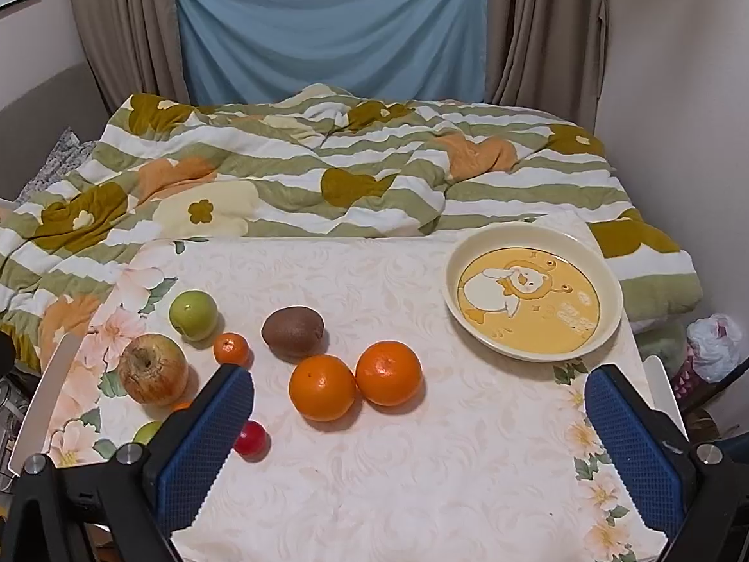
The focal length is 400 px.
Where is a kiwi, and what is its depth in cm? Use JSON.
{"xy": [293, 333], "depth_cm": 35.2}
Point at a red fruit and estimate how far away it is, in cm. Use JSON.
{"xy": [250, 442], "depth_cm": 28.1}
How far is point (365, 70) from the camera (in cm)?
150.6
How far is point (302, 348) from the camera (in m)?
0.352
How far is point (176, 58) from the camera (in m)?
1.238
